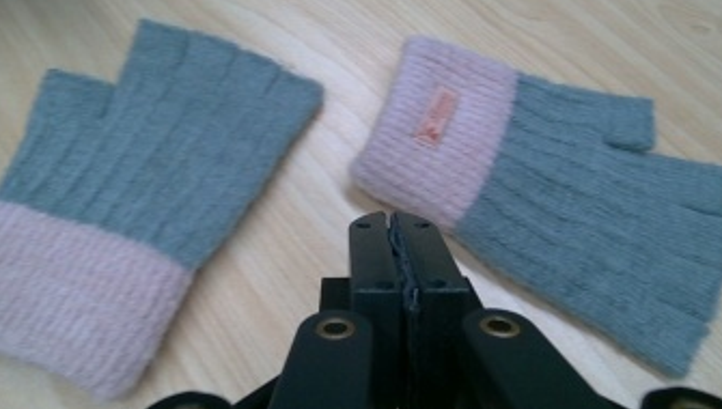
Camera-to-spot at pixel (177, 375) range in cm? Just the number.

16

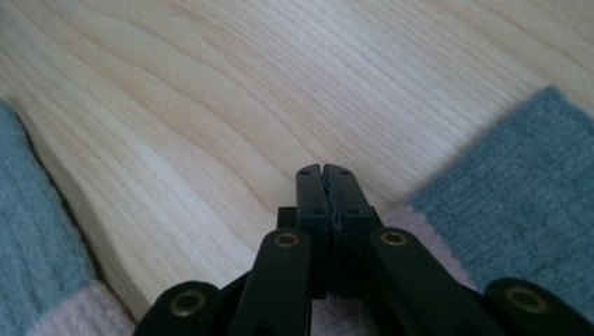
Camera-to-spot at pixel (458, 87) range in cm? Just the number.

12

